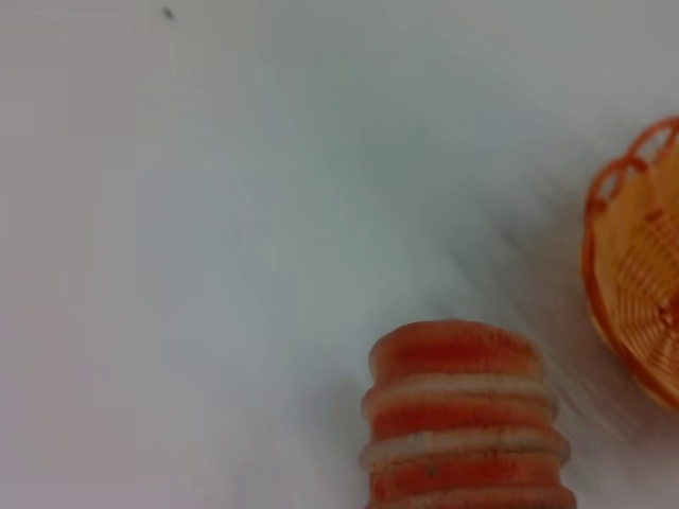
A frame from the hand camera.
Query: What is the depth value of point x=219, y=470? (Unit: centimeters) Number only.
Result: 22.7
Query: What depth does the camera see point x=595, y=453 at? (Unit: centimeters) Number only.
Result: 24.6
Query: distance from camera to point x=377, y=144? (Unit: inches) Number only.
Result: 11.5
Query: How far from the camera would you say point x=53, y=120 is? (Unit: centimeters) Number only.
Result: 27.7
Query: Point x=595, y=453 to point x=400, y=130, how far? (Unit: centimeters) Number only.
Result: 15.7
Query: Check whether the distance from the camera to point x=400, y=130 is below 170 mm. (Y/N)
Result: N
